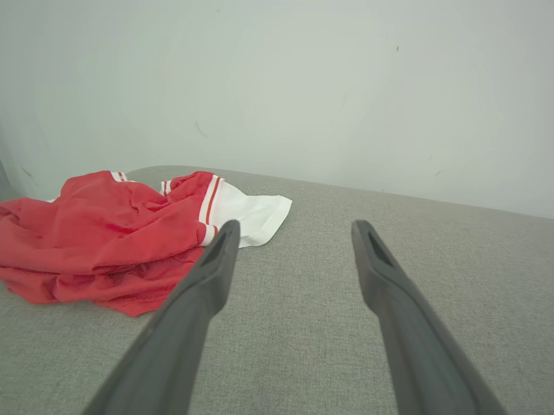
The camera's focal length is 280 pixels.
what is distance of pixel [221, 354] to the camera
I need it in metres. Roughly 0.217 m
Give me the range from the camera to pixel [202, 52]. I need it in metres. Roughly 0.547 m
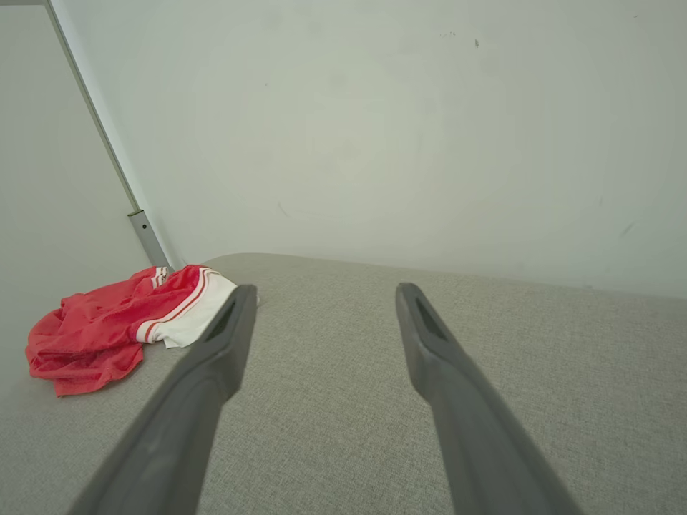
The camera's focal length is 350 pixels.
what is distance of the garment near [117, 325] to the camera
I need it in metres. Roughly 0.361 m
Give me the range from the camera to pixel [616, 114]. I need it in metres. Roughly 0.378 m
